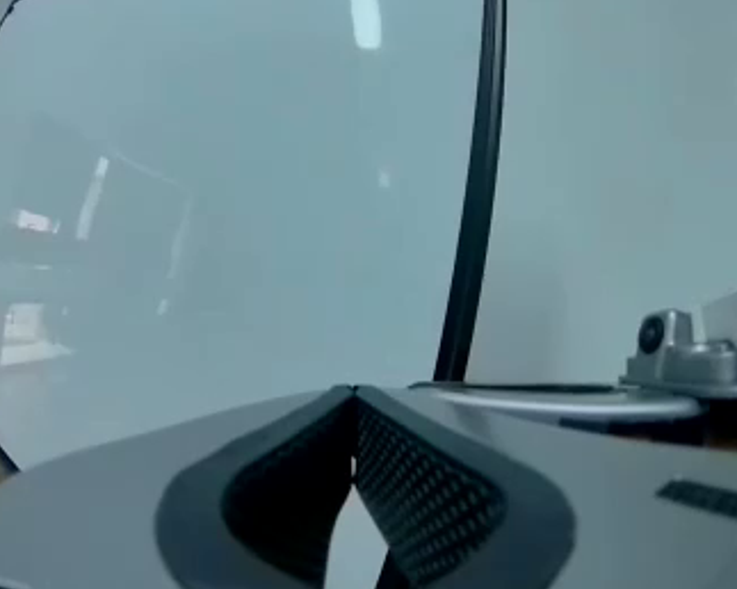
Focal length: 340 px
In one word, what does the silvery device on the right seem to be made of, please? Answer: Metal
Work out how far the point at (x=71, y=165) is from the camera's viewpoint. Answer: 52 cm
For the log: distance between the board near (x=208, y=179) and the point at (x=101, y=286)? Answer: 29 cm
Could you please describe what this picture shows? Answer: A gripper with closed, dark-lined fingers is in front of a glossy pale surface with a black edge, with a silvery device off to the right.
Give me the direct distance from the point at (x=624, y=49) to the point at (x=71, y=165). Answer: 125 cm
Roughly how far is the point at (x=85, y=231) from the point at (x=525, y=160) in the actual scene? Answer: 85 cm
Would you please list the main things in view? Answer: Gripper fingers, glossy black-edged panel, pale wall, silvery device
